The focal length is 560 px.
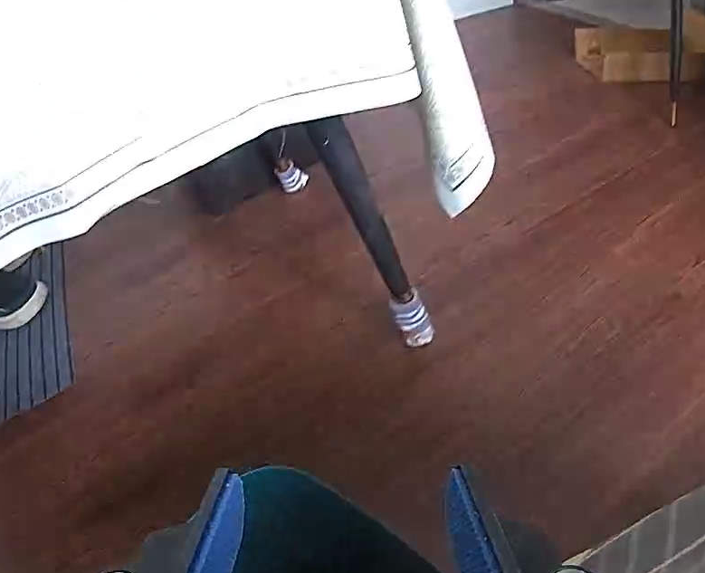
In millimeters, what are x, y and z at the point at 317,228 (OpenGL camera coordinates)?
(-70, 116, -1113)

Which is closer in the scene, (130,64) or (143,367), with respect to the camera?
(130,64)

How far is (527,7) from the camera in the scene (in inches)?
78.42

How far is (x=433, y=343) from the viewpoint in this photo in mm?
848

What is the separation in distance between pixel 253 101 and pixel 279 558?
0.43m

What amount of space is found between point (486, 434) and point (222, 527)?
0.67m

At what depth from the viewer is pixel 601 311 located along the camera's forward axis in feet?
2.71

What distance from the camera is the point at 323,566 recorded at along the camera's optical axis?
0.54 meters

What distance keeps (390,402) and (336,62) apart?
49.3cm

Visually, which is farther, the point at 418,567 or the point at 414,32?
the point at 414,32

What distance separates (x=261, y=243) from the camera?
1.11 m

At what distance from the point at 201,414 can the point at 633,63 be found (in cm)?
142.1

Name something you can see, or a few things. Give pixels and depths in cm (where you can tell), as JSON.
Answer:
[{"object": "dark teal bin", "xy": [335, 530]}, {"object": "shoe", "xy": [4, 303], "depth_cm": 107.5}]

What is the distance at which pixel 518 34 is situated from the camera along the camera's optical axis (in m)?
1.75

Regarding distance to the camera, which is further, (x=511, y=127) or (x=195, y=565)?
(x=511, y=127)

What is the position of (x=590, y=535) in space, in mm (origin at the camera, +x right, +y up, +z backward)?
(292, -296, -583)

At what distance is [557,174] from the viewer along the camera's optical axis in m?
1.11

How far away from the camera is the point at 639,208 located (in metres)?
0.99
